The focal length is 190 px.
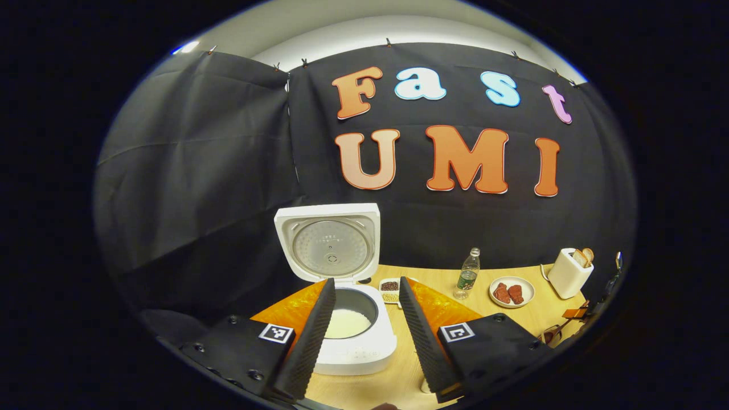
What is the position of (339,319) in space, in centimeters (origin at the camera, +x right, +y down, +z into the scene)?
(-7.5, 37.0, 42.9)

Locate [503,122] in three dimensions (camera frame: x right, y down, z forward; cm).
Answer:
(59.5, -41.4, 52.2)

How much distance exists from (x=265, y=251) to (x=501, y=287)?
3.486 ft

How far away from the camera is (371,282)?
2.296ft

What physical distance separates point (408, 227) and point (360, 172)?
377 mm

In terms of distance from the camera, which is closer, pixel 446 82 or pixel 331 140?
pixel 446 82

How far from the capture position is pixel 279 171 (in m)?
0.861

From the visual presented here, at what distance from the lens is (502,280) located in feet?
1.742

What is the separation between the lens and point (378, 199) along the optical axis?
0.861 metres

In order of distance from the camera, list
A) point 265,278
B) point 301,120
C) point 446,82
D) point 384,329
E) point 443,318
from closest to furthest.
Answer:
1. point 443,318
2. point 384,329
3. point 446,82
4. point 265,278
5. point 301,120

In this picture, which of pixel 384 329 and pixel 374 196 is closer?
pixel 384 329

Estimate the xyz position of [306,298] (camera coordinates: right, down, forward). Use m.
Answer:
(-0.041, 0.072, 0.108)

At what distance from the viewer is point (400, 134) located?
0.722 meters

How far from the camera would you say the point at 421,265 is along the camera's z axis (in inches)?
34.20

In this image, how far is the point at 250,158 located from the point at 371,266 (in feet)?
2.376

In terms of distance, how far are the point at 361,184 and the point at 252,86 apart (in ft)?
2.828

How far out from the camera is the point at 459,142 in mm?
633

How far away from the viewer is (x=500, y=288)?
48.9cm

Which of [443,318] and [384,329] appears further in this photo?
[384,329]

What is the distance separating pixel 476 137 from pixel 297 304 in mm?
820

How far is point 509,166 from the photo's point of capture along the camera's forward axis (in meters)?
0.574

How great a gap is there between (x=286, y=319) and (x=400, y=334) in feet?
1.624

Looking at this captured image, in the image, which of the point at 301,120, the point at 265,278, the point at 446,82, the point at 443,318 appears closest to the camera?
the point at 443,318
